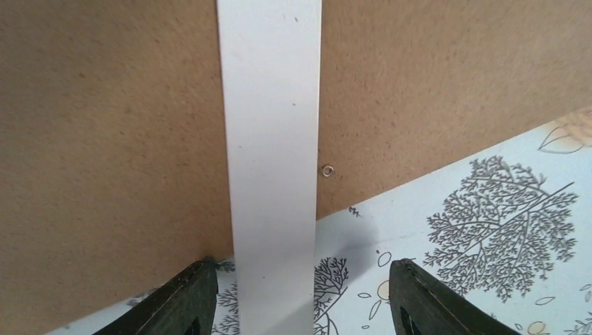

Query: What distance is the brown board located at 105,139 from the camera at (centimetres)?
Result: 8.0 cm
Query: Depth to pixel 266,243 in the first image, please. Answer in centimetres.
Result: 9.5 cm
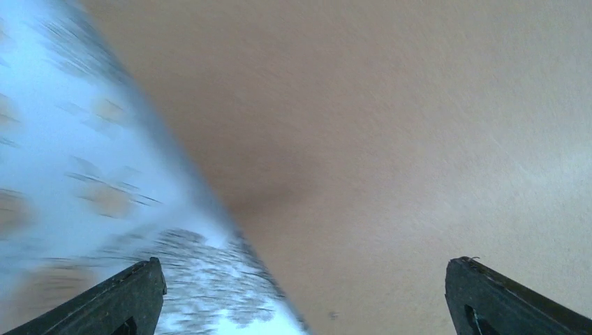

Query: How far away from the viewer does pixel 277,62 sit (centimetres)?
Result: 18.6 cm
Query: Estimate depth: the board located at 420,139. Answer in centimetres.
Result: 23.4 cm
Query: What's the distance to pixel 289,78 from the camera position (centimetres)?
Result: 18.8 cm
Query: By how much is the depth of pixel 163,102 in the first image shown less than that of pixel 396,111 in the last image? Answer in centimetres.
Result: 14.9 cm
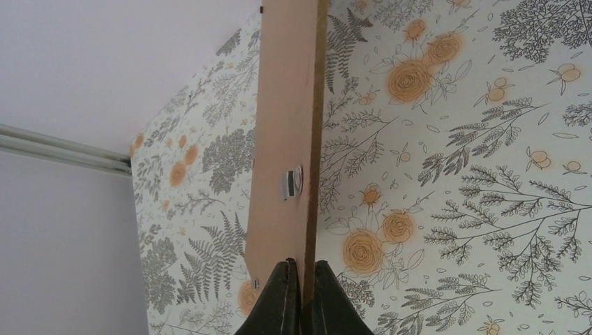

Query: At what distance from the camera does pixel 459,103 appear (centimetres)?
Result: 26.5 cm
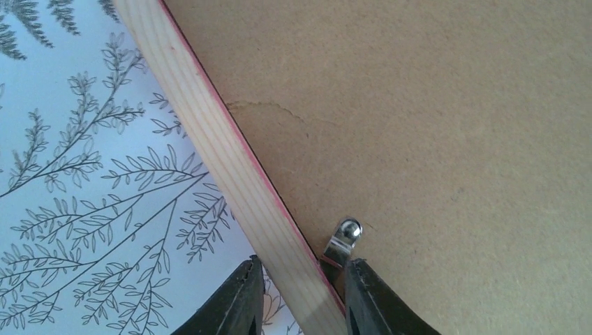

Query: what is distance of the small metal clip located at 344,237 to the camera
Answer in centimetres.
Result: 11.0 cm
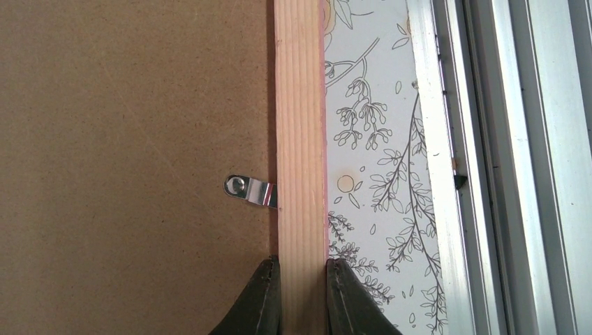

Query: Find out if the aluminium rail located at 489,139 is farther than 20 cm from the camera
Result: nope
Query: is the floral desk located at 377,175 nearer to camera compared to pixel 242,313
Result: nope
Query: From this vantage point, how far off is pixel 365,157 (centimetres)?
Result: 16.0 cm
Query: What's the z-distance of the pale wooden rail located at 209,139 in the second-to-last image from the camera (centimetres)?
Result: 9.9 cm
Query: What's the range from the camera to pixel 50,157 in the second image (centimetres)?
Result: 12.5 cm
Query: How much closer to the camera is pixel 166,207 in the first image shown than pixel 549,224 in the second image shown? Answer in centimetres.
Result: 21.4 cm
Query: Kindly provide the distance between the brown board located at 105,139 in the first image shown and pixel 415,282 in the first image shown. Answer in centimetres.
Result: 8.8 cm
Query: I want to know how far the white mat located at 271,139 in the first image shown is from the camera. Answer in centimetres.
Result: 8.5 cm
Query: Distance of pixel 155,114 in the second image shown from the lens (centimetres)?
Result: 14.8 cm
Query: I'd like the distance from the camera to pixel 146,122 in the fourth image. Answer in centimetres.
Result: 11.9 cm
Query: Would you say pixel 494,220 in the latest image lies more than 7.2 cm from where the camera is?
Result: yep
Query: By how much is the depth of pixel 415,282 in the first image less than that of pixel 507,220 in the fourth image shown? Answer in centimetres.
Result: 3.1 cm
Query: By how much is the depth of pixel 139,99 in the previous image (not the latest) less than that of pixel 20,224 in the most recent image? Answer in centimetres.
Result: 2.8 cm
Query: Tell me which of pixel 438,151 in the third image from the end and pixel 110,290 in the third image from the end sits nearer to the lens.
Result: pixel 438,151 in the third image from the end
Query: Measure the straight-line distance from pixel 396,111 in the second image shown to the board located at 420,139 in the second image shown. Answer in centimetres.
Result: 2.9 cm
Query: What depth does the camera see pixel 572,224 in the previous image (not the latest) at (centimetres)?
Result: 10.3 cm
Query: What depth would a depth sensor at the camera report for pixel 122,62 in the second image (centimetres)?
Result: 14.5 cm
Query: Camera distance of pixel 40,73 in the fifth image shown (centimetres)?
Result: 15.1 cm
